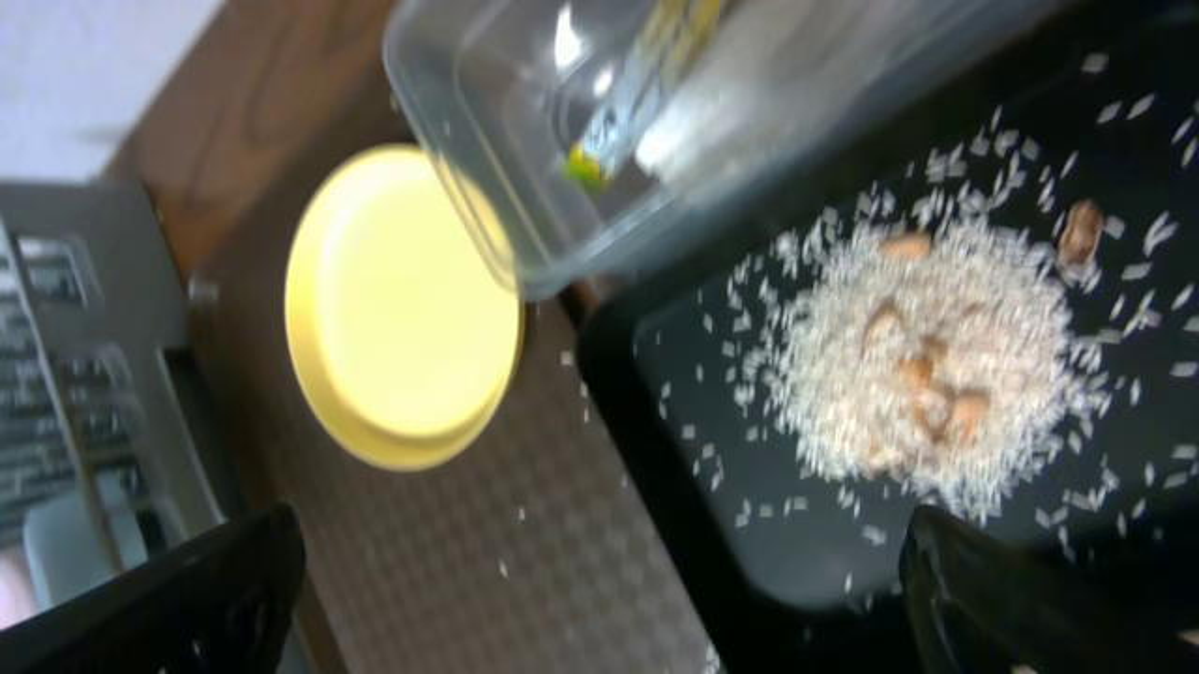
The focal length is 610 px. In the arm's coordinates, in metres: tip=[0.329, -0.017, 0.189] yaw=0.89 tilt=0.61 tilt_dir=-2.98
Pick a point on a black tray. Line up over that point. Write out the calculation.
Black tray: at (763, 570)
Where the gripper would land: (802, 399)
Gap right in the picture ≈ -0.016 m
Gap up in the picture ≈ -0.081 m
Picture right, in the arm's axes = (cos(yaw), sin(yaw)) = (cos(0.89), sin(0.89)) = (0.629, 0.777)
Picture up, in the arm's axes = (-sin(yaw), cos(yaw)) = (-0.777, 0.629)
Move = gap right · picture right + gap up · picture up = -0.016 · (0.629, 0.777) + (-0.081) · (-0.777, 0.629) = (0.053, -0.063) m
New position = tip + move = (0.329, -0.017) + (0.053, -0.063) = (0.382, -0.080) m
Distance to move = √(0.053² + (-0.063)²) = 0.082 m
Lined up before the move (within 0.02 m)? 0.082 ≥ 0.02, so no
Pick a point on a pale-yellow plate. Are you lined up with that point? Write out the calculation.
Pale-yellow plate: at (401, 315)
Where the gripper would land: (802, 399)
Gap right in the picture ≈ -0.236 m
Gap up in the picture ≈ 0.035 m
Picture right, in the arm's axes = (cos(yaw), sin(yaw)) = (cos(0.89), sin(0.89)) = (0.629, 0.777)
Picture up, in the arm's axes = (-sin(yaw), cos(yaw)) = (-0.777, 0.629)
Move = gap right · picture right + gap up · picture up = -0.236 · (0.629, 0.777) + 0.035 · (-0.777, 0.629) = (-0.176, -0.161) m
New position = tip + move = (0.329, -0.017) + (-0.176, -0.161) = (0.153, -0.178) m
Distance to move = √((-0.176)² + (-0.161)²) = 0.239 m
Lined up (within 0.02 m)? 0.239 ≥ 0.02, so no
